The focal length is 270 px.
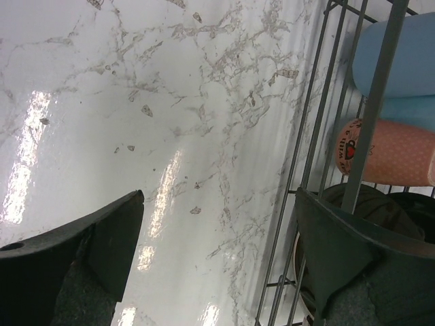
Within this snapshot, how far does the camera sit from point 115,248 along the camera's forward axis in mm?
110

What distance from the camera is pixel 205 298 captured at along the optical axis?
0.286 meters

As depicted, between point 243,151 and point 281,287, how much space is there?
6.93 inches

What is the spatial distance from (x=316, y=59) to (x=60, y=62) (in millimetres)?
240

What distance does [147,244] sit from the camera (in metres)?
0.246

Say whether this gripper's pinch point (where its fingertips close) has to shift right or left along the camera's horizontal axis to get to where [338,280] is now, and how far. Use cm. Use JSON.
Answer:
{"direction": "right", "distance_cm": 4.3}

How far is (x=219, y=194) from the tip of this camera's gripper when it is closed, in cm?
11.9

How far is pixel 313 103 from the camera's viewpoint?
294 mm

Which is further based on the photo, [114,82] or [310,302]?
[310,302]

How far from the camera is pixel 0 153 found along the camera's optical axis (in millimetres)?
187

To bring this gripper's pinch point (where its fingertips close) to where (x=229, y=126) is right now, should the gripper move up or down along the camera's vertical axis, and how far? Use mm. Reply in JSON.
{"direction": "up", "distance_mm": 55}

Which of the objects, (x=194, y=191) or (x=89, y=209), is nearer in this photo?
(x=89, y=209)

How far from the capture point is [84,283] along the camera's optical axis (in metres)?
0.086

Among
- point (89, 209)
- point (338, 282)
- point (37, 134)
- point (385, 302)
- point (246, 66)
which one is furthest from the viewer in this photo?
point (246, 66)

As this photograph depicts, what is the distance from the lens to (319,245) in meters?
0.112

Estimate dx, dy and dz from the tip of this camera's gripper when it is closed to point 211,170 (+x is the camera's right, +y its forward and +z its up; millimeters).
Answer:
(-8, 109, 13)

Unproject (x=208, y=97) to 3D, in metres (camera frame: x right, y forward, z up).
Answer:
(-0.011, 0.243, 0.061)

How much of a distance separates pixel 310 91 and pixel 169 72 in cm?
15.4

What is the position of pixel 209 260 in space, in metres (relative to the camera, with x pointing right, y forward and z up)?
(-0.012, 0.278, -0.101)

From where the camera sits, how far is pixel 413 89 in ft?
0.840

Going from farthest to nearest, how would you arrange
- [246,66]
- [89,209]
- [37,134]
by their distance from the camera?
[246,66], [89,209], [37,134]

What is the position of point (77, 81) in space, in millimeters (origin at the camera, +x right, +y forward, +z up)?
(-107, 197, 62)

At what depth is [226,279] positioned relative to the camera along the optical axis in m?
0.292

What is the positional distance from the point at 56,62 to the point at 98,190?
0.332 feet

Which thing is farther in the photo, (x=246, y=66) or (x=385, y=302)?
(x=246, y=66)

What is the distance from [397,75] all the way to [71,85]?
0.953ft

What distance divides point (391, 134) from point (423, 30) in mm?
92
